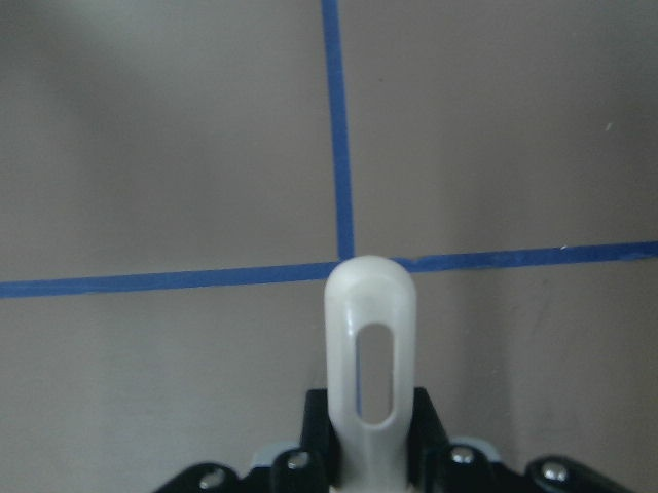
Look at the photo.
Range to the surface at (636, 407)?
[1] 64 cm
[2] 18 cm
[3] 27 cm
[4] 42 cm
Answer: 3
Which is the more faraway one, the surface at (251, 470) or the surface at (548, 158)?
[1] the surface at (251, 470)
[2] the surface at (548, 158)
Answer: 2
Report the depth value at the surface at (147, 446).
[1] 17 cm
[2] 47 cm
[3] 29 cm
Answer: 3
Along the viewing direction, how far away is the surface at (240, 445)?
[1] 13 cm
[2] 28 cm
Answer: 2
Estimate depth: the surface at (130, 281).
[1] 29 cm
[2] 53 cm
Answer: 1
